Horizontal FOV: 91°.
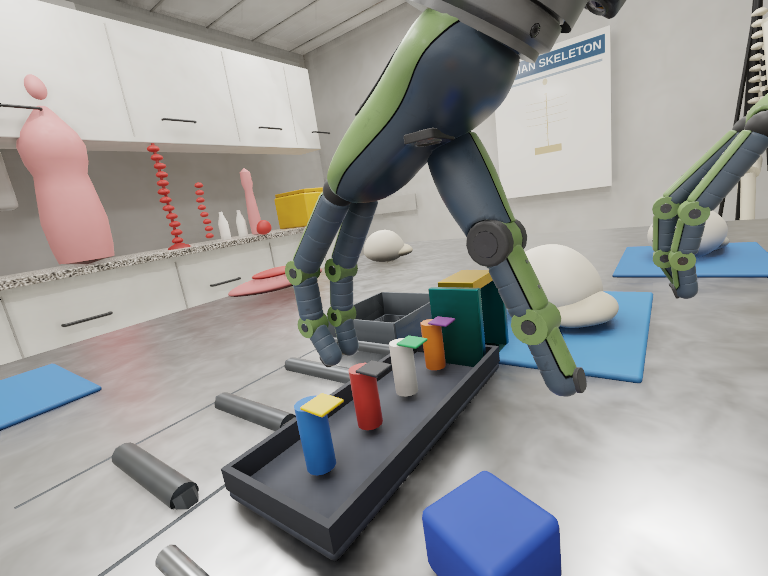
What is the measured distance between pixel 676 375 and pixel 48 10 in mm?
3689

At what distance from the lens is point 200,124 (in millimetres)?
3223

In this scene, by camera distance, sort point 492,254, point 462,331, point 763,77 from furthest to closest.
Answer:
point 763,77
point 462,331
point 492,254

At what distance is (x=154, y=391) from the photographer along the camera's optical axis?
588 mm

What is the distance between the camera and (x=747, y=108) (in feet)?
7.61

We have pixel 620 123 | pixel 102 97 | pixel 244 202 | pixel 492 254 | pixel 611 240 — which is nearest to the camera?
pixel 492 254

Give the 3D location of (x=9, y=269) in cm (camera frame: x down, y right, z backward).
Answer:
(-14.8, -298.9, -303.1)

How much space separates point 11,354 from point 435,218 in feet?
13.33

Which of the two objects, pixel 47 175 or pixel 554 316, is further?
pixel 47 175

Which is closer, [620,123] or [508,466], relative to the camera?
[508,466]

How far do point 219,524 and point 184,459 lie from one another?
123 mm

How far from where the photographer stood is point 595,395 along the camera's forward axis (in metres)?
0.41

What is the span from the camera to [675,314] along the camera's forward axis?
0.60 metres

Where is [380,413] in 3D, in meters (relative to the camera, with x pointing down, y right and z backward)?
(0.126, -0.004, -0.380)

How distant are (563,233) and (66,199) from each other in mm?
2926

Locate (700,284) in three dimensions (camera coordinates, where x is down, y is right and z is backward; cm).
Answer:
(-0.7, 60.0, -72.0)

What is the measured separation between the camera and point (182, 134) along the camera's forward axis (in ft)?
10.19

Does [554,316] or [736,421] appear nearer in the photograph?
[554,316]

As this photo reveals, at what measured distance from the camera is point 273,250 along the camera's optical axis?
3698 millimetres

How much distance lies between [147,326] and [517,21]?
1.15 meters

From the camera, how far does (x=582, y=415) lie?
37.9cm

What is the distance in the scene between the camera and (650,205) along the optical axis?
3512 millimetres

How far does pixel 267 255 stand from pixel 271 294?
2563 mm
